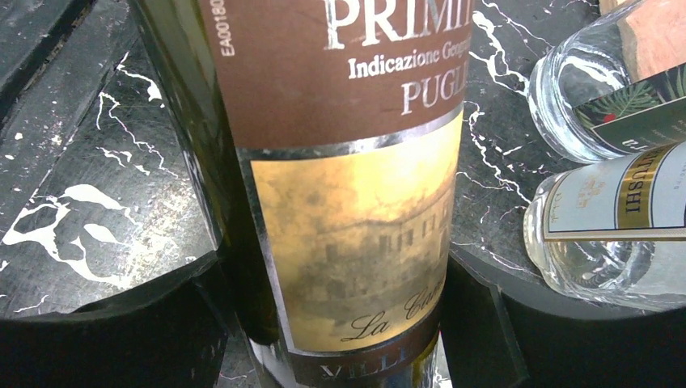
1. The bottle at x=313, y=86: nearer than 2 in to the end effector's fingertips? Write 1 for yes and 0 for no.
0
